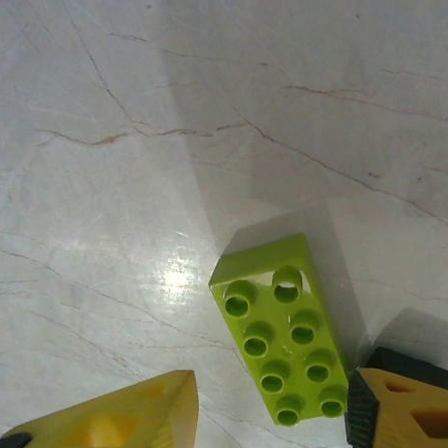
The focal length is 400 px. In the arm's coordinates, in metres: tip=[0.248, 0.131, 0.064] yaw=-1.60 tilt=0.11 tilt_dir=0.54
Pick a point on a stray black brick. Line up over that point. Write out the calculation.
Stray black brick: pixel (409, 364)
Going straight down, the gripper lands at: (279, 313)
Error right in the image ≈ 0.046 m
Error up in the image ≈ -0.026 m
Image right, in the arm's axes = (cos(yaw), sin(yaw)) = (cos(-1.60), sin(-1.60)) = (-0.029, -1.000)
Image up, in the arm's axes = (-sin(yaw), cos(yaw)) = (1.000, -0.029)
Move = error right · image right + error up · image up = 0.046 · (-0.029, -1.000) + (-0.026) · (1.000, -0.029) = (-0.027, -0.045) m
New position = tip + move = (0.248, 0.131) + (-0.027, -0.045) = (0.221, 0.086) m
Distance to move = √((-0.027)² + (-0.045)²) = 0.052 m
Lined up before the move (within 0.02 m)? 0.052 ≥ 0.02, so no
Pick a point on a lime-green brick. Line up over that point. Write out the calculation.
Lime-green brick: pixel (277, 337)
Going straight down, the gripper lands at: (279, 313)
Error right in the image ≈ -0.001 m
Error up in the image ≈ -0.009 m
Image right, in the arm's axes = (cos(yaw), sin(yaw)) = (cos(-1.60), sin(-1.60)) = (-0.029, -1.000)
Image up, in the arm's axes = (-sin(yaw), cos(yaw)) = (1.000, -0.029)
Move = error right · image right + error up · image up = -0.001 · (-0.029, -1.000) + (-0.009) · (1.000, -0.029) = (-0.009, 0.001) m
New position = tip + move = (0.248, 0.131) + (-0.009, 0.001) = (0.239, 0.132) m
Distance to move = √((-0.009)² + 0.001²) = 0.009 m
Lined up before the move (within 0.02 m)? 0.009 < 0.02, so yes
